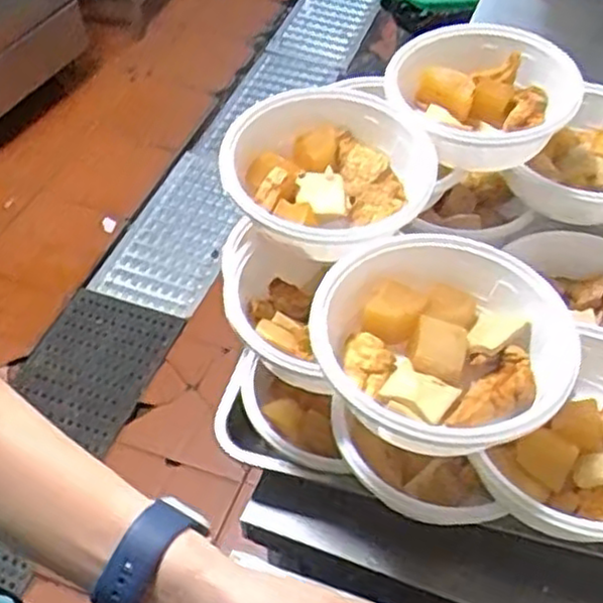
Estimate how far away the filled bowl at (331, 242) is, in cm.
62.9
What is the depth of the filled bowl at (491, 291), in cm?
51.1
